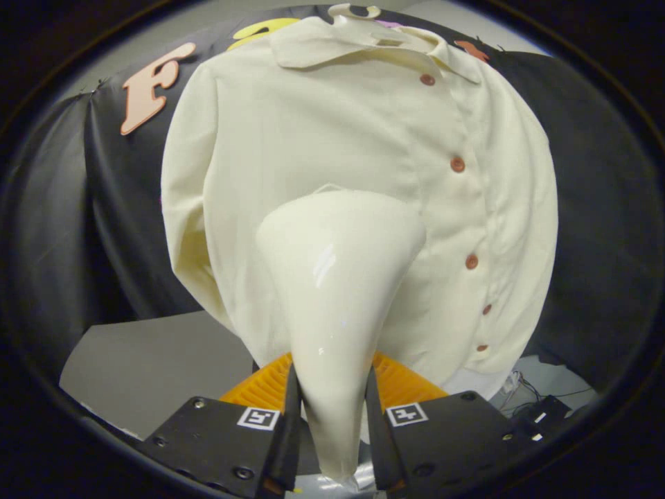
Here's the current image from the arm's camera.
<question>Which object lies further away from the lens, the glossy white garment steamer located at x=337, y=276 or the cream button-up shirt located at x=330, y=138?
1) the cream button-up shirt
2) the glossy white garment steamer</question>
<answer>1</answer>
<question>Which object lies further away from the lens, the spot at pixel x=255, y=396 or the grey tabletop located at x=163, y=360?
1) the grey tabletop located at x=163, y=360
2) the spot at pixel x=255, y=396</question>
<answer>1</answer>
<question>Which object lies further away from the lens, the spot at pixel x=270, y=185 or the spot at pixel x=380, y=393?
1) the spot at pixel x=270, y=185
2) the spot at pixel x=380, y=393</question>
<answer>1</answer>
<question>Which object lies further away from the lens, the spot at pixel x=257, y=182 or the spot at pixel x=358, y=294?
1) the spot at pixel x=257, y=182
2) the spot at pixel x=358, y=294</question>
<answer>1</answer>
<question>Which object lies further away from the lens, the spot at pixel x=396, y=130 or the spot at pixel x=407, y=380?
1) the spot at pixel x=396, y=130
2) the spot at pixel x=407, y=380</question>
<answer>1</answer>
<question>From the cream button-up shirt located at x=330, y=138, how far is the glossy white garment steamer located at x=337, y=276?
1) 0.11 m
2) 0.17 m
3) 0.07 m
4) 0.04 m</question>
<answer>1</answer>
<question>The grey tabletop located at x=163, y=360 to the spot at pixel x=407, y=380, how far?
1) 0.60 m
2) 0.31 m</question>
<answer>2</answer>
